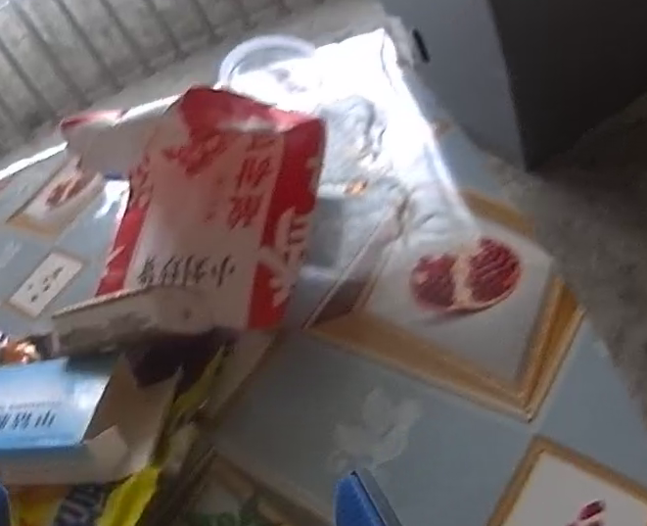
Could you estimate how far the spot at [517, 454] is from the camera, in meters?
0.248 meters.
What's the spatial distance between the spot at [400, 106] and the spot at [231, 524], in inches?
13.5 inches.
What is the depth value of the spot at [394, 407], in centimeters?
28.5 centimeters.
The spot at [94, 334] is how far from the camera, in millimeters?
313 millimeters.
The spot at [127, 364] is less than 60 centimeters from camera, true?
Yep.
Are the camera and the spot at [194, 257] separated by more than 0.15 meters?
Yep.
